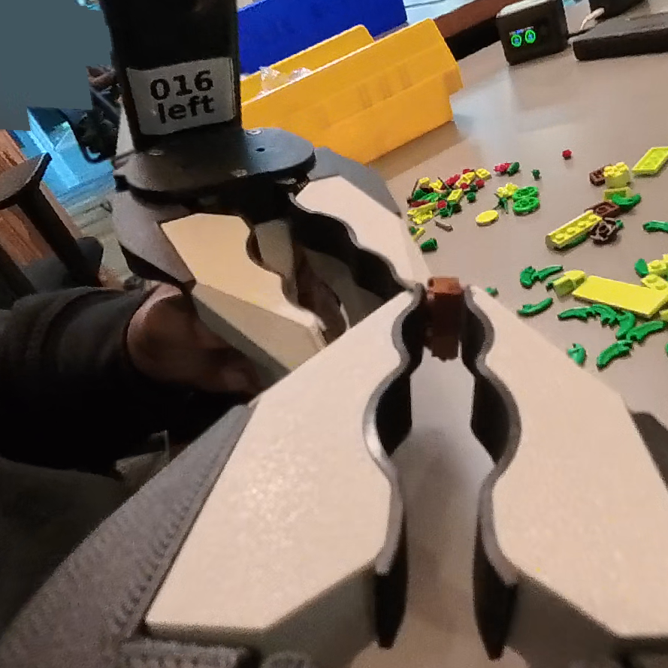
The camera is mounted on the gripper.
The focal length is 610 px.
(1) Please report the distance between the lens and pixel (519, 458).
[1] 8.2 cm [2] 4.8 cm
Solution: 1
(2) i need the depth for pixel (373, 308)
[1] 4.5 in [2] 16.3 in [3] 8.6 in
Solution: 3
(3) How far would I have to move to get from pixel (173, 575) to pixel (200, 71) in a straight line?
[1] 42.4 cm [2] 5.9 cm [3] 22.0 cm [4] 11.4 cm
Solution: 3
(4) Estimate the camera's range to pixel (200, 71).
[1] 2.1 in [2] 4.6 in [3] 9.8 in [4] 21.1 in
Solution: 3
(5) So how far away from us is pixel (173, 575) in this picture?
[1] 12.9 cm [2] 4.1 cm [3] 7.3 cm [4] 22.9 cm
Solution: 3
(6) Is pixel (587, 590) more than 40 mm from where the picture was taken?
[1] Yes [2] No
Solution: 1
